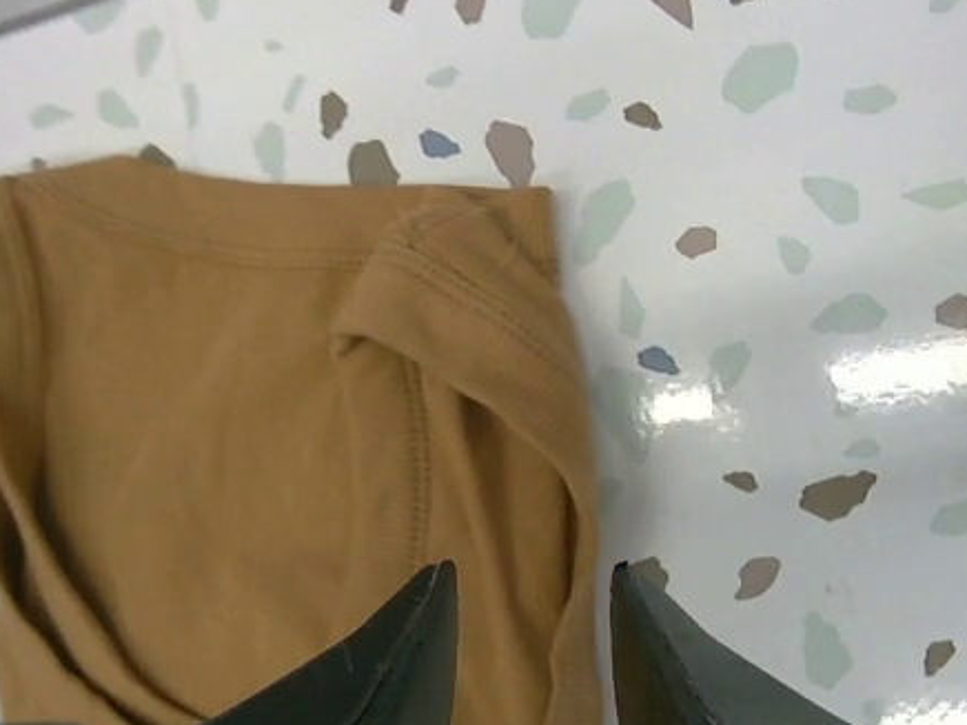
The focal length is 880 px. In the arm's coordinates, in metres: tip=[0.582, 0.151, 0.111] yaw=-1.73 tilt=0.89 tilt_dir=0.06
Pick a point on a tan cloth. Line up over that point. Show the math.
Tan cloth: pixel (247, 402)
Going straight down, the gripper lands at: (620, 541)
Gap right in the picture ≈ -0.109 m
Gap up in the picture ≈ 0.039 m
Picture right, in the arm's axes = (cos(yaw), sin(yaw)) = (cos(-1.73), sin(-1.73)) = (-0.159, -0.987)
Picture up, in the arm's axes = (-sin(yaw), cos(yaw)) = (0.987, -0.159)
Move = gap right * picture right + gap up * picture up = -0.109 * (-0.159, -0.987) + 0.039 * (0.987, -0.159) = (0.056, 0.101) m
Target = tip + move = (0.582, 0.151) + (0.056, 0.101) = (0.638, 0.252) m
Length of the move = sqrt(0.056^2 + 0.101^2) = 0.115 m
Lined up before the move (within 0.02 m)? 0.115 >= 0.02, so no
